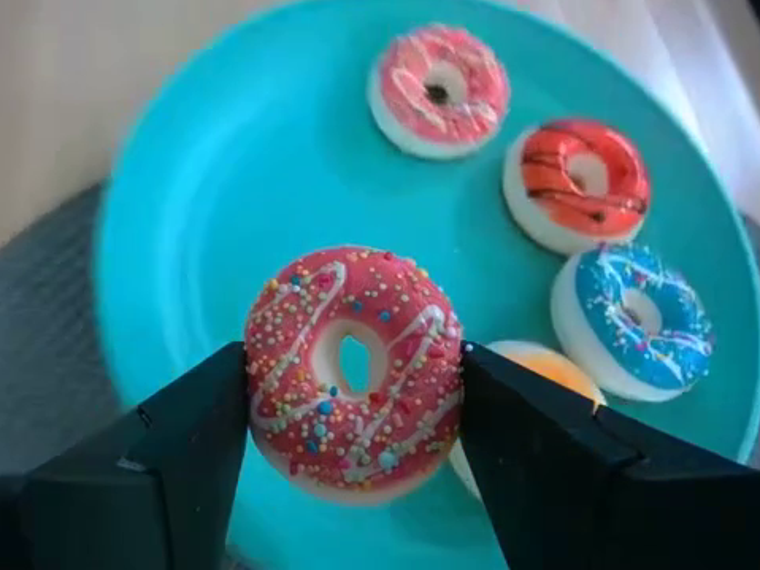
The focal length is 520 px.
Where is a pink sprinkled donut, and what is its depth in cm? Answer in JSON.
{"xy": [357, 445], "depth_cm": 9.1}
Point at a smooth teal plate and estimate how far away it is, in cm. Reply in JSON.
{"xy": [262, 175], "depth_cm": 17.8}
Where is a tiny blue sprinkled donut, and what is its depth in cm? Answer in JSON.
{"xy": [633, 331], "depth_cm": 14.4}
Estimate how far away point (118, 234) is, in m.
0.144
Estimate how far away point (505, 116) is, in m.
0.194
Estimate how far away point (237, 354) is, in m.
0.099
